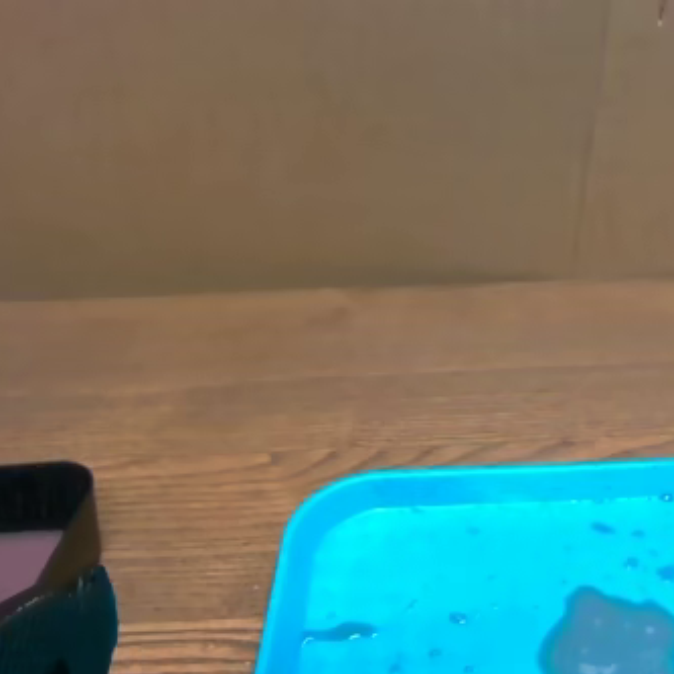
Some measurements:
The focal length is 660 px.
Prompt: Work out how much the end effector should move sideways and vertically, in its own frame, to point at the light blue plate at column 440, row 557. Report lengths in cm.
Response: 0.3 cm to the right, 15.1 cm down

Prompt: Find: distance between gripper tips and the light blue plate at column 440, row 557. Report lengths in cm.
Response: 23.1 cm

